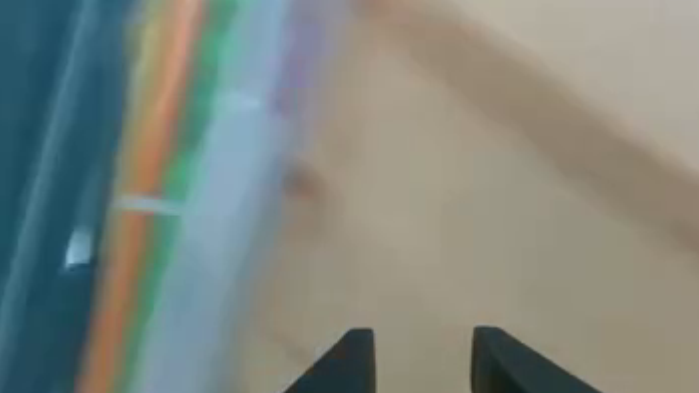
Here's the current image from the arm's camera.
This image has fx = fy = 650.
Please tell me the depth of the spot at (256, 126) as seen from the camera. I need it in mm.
153 mm

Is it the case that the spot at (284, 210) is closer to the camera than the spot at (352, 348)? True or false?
false

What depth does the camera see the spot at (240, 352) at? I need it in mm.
149 mm

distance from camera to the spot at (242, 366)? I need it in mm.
148 mm

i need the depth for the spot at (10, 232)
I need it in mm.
165 mm

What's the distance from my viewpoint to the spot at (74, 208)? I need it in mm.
162 mm

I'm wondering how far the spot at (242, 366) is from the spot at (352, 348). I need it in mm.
63 mm

